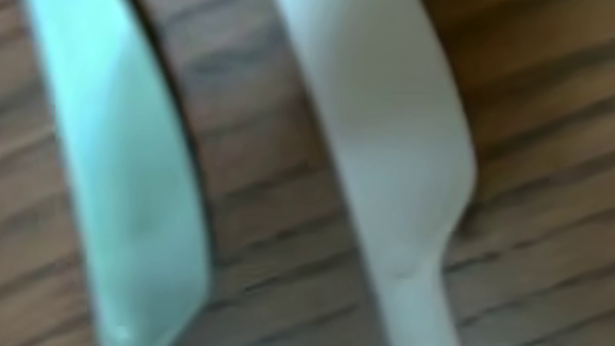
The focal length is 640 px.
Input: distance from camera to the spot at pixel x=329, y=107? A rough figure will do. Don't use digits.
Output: Eleven centimetres.
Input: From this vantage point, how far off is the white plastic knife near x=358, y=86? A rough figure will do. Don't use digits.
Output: Eleven centimetres.
